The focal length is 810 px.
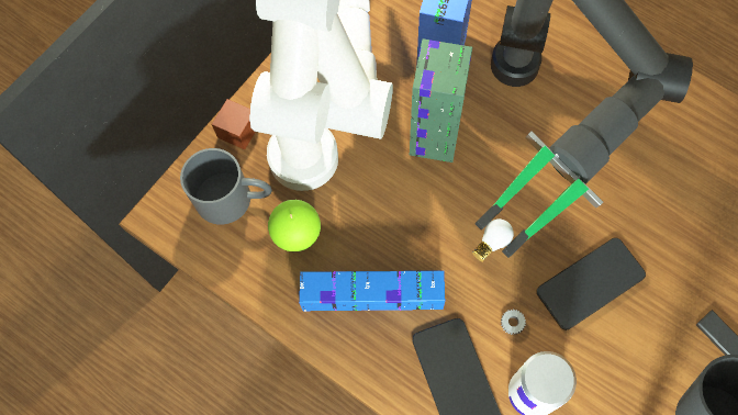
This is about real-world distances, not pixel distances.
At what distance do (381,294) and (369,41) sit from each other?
351mm

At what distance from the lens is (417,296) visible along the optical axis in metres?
1.06

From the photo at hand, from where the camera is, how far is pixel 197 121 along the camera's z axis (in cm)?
156.4

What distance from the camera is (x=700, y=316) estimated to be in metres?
1.09

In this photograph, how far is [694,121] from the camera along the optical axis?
119.3 cm

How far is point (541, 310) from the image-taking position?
109.9cm

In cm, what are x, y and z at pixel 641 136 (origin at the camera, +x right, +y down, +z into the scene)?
(40.9, -10.6, 118.6)

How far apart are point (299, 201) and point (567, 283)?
38.6cm

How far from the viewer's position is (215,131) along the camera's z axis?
1.18 meters

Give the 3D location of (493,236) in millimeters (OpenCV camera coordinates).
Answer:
(139, 33, 897)

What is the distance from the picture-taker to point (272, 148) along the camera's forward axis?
1.16 meters

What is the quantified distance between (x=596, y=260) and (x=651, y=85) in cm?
28.2

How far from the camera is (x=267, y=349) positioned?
1837 mm

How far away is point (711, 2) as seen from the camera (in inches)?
83.84

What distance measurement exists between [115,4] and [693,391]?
0.91 meters

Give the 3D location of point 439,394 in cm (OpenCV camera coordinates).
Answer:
(9.3, 24.4, 105.6)
